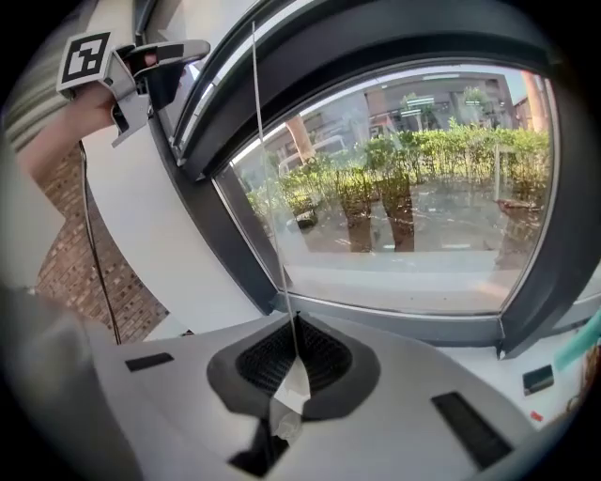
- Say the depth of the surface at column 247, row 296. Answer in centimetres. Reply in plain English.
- The surface at column 247, row 296 sits 55.9 cm from the camera.
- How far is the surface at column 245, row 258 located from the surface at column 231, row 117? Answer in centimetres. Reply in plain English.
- Between the surface at column 245, row 258 and the surface at column 231, row 117, the distance is 46.1 cm.
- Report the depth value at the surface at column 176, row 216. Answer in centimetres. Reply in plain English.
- The estimated depth of the surface at column 176, row 216 from the camera is 36.4 cm.
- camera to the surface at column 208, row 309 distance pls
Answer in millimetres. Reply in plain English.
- In this image, the depth of the surface at column 208, row 309 is roughly 440 mm.
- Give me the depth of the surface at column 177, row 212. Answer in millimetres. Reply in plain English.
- The distance between the lens and the surface at column 177, row 212 is 369 mm.
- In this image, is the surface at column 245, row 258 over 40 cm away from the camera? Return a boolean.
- true
